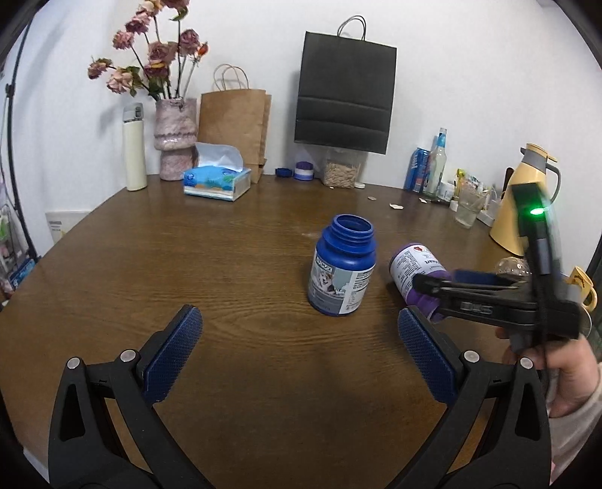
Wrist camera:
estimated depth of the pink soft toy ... not found
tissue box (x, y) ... (216, 182)
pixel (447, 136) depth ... 670mm
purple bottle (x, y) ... (413, 263)
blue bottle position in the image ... (342, 271)
